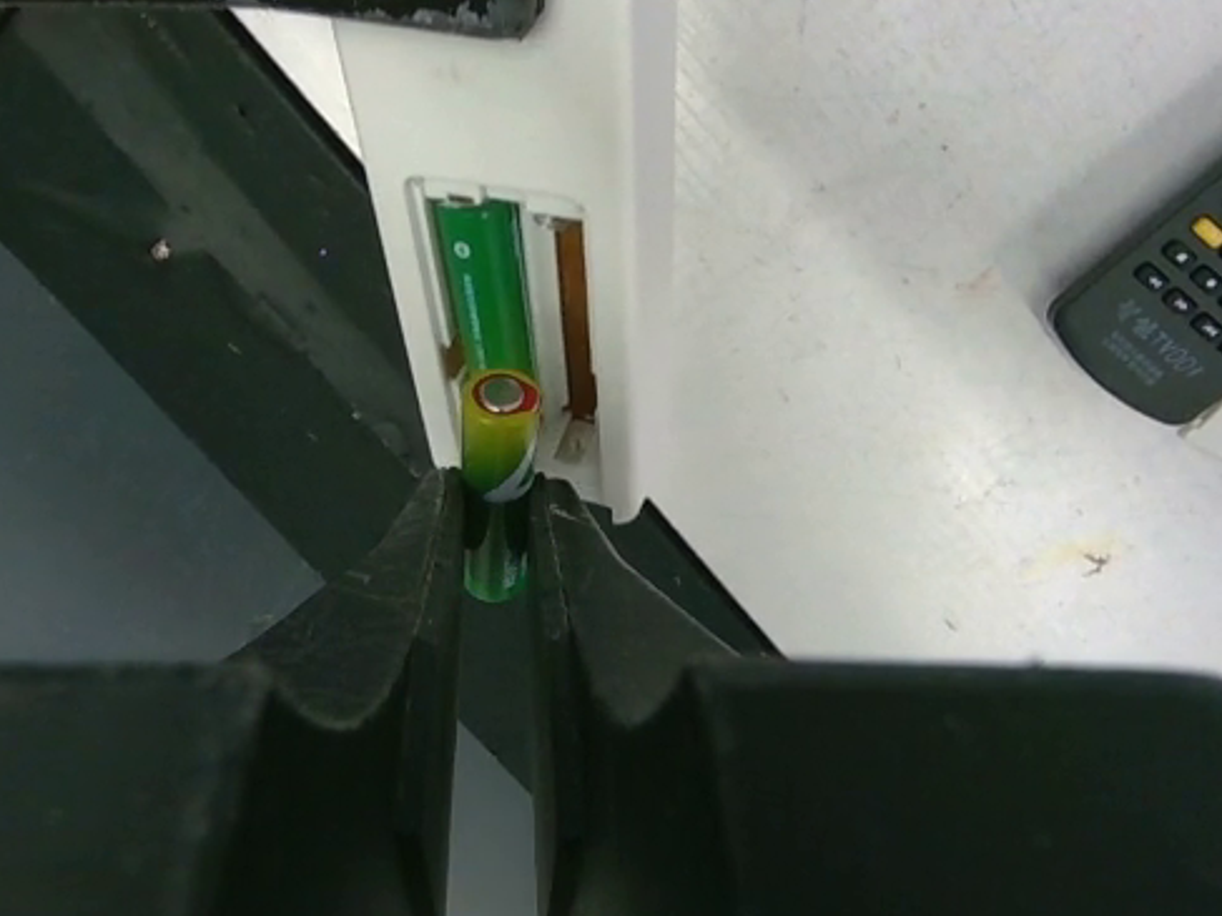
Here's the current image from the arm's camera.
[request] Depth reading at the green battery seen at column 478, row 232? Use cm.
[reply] 12.3 centimeters
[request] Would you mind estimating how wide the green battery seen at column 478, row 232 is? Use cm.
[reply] 1.1 centimeters
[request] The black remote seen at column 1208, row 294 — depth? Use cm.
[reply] 24.0 centimeters
